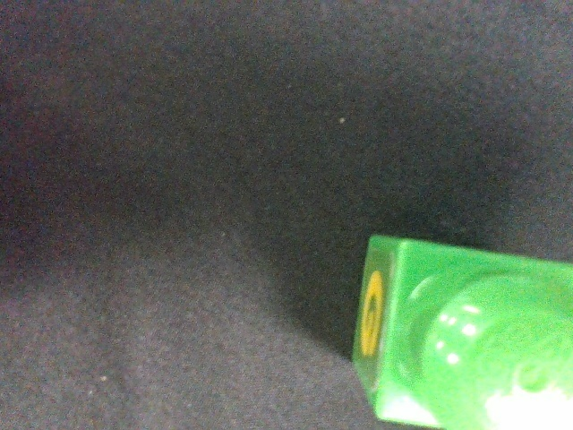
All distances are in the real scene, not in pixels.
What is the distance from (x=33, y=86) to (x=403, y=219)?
94mm

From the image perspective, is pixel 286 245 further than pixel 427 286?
Yes

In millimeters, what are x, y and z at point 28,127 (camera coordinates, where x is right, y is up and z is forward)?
(-62, 21, 132)

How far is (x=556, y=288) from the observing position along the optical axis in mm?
76

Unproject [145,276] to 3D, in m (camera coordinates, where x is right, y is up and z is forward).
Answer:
(-0.034, -0.015, 0.132)

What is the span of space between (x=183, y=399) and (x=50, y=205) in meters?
0.057

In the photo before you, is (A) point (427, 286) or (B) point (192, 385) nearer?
(A) point (427, 286)

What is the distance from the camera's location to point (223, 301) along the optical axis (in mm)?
131

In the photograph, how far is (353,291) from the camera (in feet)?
0.428

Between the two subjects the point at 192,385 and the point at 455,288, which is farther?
the point at 192,385

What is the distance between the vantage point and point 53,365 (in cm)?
13.2

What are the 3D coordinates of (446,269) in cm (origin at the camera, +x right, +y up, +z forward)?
(2.7, -0.9, 9.3)

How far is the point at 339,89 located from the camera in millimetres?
131

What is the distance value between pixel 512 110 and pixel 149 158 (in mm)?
87

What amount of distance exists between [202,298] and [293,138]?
0.146 ft

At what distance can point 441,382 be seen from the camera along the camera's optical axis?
0.078m

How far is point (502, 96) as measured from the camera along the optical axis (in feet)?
0.426

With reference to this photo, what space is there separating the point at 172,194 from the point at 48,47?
0.046m

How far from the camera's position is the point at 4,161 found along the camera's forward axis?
132 mm

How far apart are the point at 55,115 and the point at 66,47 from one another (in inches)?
0.64

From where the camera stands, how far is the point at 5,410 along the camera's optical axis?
0.132 metres
